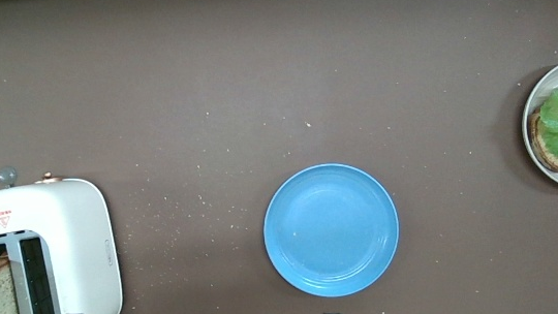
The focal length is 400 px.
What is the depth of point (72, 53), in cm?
61.6
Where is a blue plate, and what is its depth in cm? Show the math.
Position in the image: (332, 225)
Opposite edges: (264, 230), (398, 230)
Span in the image = 398 - 264 = 134 px
Physical span ~ 19.8 cm
Distance from the camera = focal length * physical span / span in the image = 400 * 19.8 / 134 = 59.1 cm
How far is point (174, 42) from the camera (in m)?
0.613
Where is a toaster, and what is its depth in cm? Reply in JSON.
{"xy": [52, 227], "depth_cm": 45.9}
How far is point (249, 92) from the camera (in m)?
0.612
